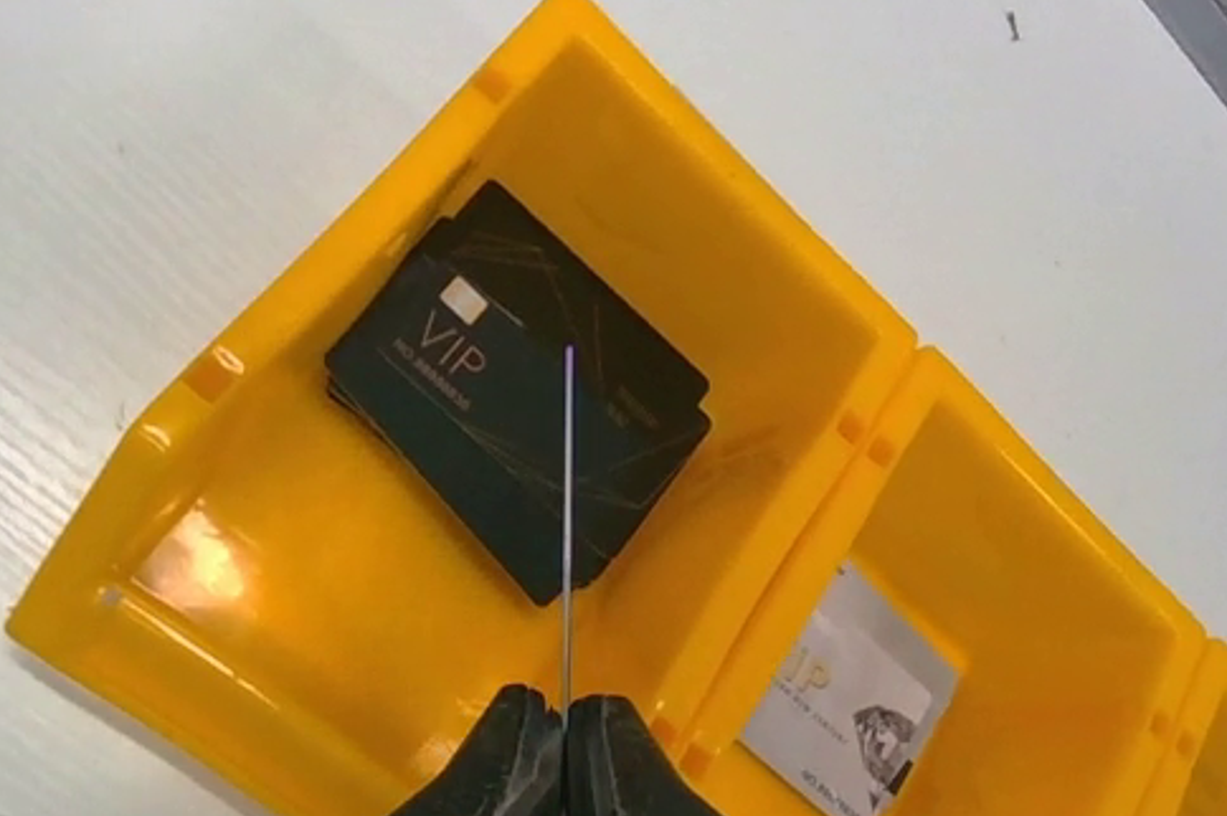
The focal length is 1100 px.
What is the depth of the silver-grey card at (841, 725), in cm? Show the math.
True size ≈ 6.6 cm
Edge pixels: (801, 793), (905, 619)
Size in pixels = sqrt((905 - 801)^2 + (793 - 619)^2) = 203 px
Distance from the camera = focal length * true size / size in pixels = 1100 * 6.6 / 203 = 35.8 cm
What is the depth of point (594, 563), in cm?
29.7
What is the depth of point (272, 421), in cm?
27.5
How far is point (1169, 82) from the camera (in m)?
0.446
